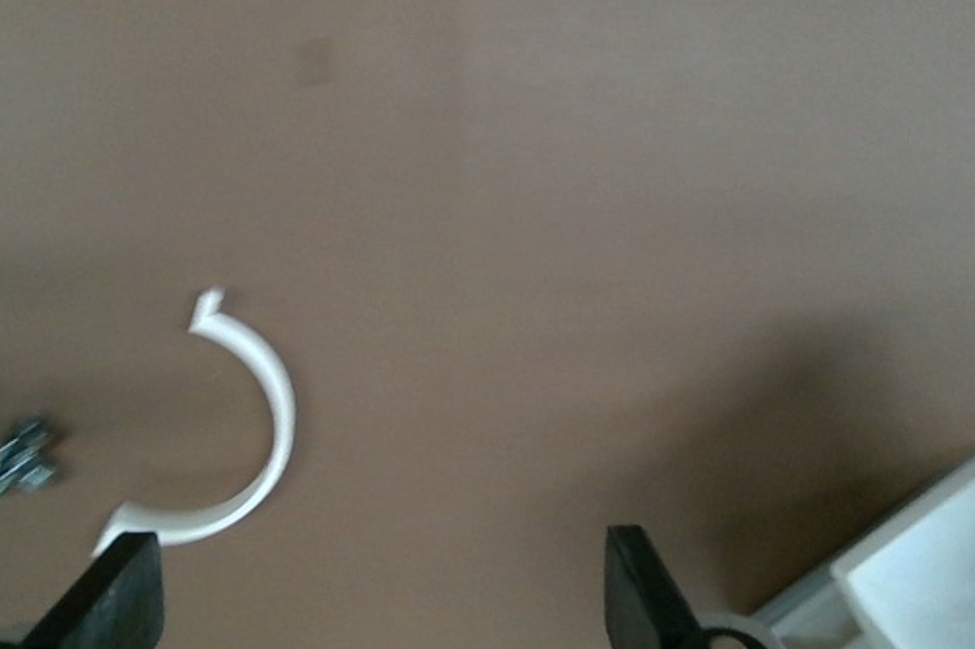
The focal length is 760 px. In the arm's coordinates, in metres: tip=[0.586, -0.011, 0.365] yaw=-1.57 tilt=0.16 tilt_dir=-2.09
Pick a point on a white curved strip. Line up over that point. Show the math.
White curved strip: at (177, 525)
Going straight down, the gripper lands at: (344, 263)
Error right in the picture ≈ -0.124 m
Error up in the picture ≈ -0.177 m
Picture right, in the arm's axes = (cos(yaw), sin(yaw)) = (cos(-1.57), sin(-1.57)) = (0.001, -1.000)
Picture up, in the arm's axes = (-sin(yaw), cos(yaw)) = (1.000, 0.001)
Move = error right × picture right + error up × picture up = -0.124 × (0.001, -1.000) + (-0.177) × (1.000, 0.001) = (-0.177, 0.124) m
Goal = tip + move = (0.586, -0.011) + (-0.177, 0.124) = (0.409, 0.113) m
Length of the move = √((-0.177)² + 0.124²) = 0.216 m
Lined up already (within 0.02 m)? 0.216 ≥ 0.02, so no
